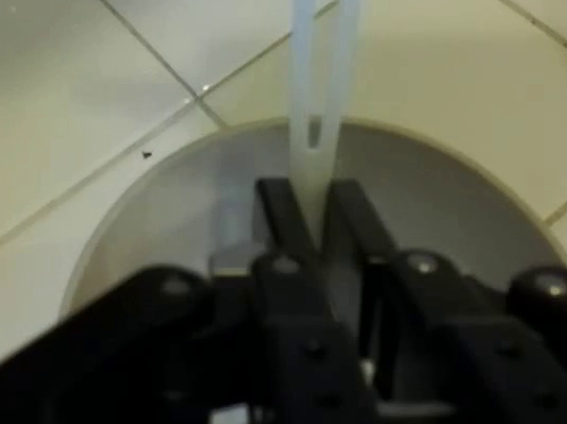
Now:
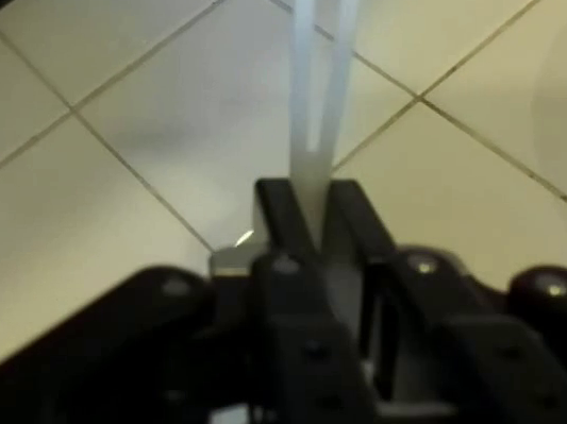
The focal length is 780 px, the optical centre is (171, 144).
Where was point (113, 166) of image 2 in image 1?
[90, 2]
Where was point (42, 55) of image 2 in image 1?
out of view
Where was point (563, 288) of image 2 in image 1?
on the gripper
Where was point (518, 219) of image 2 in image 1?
[517, 66]
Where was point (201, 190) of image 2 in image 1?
[181, 28]
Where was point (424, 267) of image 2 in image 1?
on the gripper
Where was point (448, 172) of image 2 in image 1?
[446, 17]
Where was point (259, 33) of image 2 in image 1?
out of view
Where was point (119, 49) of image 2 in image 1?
out of view
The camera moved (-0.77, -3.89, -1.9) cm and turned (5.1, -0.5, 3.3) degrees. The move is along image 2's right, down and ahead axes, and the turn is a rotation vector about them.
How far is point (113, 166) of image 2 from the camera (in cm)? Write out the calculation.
Match in image 1: (90, 2)
Lens distortion: small
Without the rotation = (90, 2) rotated by (-5.1, 0.5, -3.3) degrees = (92, 77)
Disparity in y = 77 - 166 = -89 px
Pixels from centre = 77 - 144 = -67 px
Depth = (focal length * move down - pixels from centre * move ahead) / disparity = (780 * (-3.89) - (-67) * (-1.9)) / (-89) = (-3034.2 - 127.3) / (-89) = -3161.5 / (-89) = 35.5 cm
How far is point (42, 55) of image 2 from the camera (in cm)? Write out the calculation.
Match in image 1: out of view, so can't triangulate
Estimated depth: about 40.6 cm
